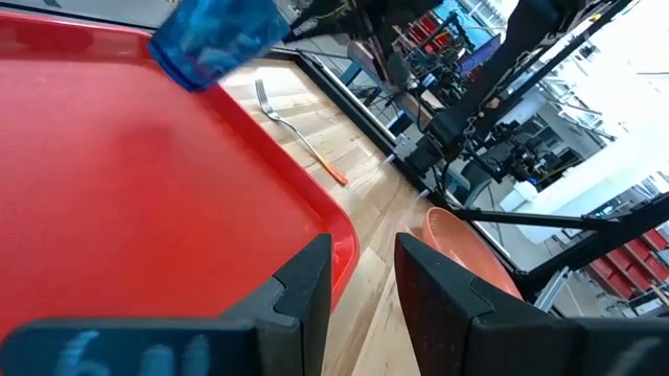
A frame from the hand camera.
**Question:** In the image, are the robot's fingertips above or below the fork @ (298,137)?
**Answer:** Below

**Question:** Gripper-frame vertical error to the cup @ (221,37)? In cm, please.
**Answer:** 8.2 cm up

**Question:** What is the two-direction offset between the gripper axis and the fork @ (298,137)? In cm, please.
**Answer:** 7.1 cm left, 4.5 cm down

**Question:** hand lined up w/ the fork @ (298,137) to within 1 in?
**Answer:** No

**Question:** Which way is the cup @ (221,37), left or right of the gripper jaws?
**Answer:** Left

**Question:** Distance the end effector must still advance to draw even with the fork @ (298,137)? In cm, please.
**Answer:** 42.3 cm

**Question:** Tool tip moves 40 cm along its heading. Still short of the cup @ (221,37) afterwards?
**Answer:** No

